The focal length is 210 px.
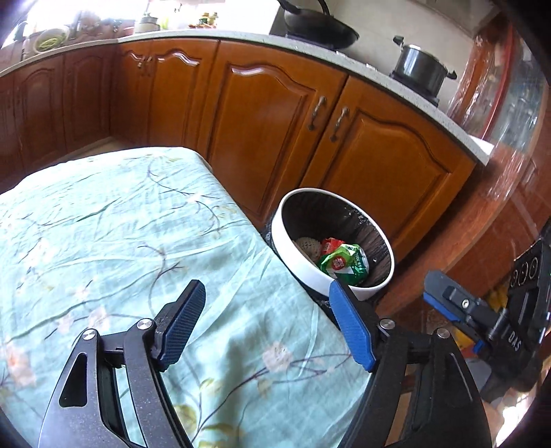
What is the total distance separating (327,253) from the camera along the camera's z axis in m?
0.355

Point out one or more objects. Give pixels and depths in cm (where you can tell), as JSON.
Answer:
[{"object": "pot", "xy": [419, 67]}, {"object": "white-rimmed trash bin", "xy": [291, 251], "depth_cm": 24.6}, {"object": "pale green floral cloth", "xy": [120, 241], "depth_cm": 20.7}, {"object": "wok", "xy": [320, 27]}, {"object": "green crumpled wrapper", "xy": [344, 263], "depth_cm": 33.1}, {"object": "wooden wall", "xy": [499, 206]}]

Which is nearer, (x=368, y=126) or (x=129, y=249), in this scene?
(x=129, y=249)

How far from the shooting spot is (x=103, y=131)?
1041mm

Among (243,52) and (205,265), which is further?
(243,52)

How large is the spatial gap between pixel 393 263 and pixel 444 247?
44.7 cm

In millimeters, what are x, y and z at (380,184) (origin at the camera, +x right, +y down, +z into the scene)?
(342, -125, 558)

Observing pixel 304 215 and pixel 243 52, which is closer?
pixel 304 215

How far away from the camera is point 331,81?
464 mm

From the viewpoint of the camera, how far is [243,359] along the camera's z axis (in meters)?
0.162

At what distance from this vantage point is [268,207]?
2.625 ft

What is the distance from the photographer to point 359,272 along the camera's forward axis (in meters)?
0.320

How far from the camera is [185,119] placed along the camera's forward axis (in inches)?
30.10

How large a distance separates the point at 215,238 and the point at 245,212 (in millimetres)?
619

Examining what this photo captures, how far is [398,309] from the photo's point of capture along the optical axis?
59.9cm

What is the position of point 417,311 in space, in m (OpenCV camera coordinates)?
(0.461, 0.256, 0.486)

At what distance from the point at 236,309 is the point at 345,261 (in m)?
0.208

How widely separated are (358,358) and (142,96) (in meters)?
1.225
